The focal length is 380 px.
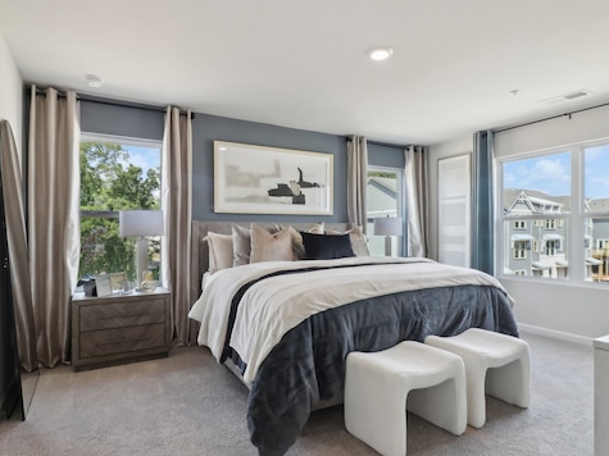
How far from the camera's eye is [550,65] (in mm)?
2939

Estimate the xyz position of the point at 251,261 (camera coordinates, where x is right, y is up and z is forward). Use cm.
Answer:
(-49, -33, 354)

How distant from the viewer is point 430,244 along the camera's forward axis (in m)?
5.61

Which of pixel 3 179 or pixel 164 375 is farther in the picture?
pixel 164 375

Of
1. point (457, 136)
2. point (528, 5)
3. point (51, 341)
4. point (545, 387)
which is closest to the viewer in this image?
point (528, 5)

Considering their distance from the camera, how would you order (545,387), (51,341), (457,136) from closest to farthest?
(545,387), (51,341), (457,136)

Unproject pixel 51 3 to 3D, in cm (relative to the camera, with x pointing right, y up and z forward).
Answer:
(-143, 127, 222)

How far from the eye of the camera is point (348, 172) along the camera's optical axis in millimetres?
5053

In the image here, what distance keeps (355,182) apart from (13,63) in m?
3.60

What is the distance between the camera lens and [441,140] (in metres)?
5.37

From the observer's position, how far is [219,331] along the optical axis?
102 inches

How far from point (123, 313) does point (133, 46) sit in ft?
6.96

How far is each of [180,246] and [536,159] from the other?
13.8 feet

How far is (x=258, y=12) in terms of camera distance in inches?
90.1

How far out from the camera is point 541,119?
14.0ft

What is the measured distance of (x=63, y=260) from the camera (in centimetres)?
336

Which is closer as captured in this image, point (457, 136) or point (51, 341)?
point (51, 341)

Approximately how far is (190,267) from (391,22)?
2813 millimetres

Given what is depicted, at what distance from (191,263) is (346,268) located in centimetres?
178

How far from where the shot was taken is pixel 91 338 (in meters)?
3.16

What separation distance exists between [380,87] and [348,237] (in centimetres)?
148

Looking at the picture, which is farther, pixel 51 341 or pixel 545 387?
pixel 51 341

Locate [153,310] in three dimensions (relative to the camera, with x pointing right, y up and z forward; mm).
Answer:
(-1364, -753, 3399)
